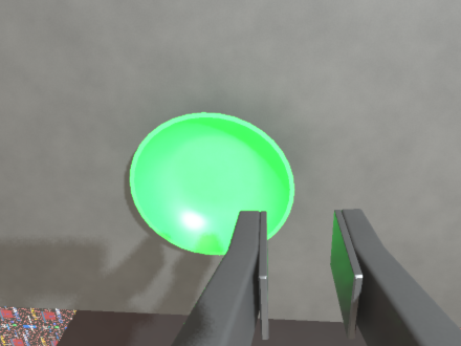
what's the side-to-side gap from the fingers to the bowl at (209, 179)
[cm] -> 5.7 centimetres left.
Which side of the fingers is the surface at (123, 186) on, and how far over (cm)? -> 12.9 centimetres left.
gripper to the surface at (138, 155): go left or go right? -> Left.
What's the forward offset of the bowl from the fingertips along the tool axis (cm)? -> 14.7 centimetres.
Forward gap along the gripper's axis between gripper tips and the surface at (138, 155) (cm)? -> 12.3 centimetres.
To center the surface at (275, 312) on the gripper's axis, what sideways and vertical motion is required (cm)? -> 0.3 centimetres left and 20.8 centimetres down.
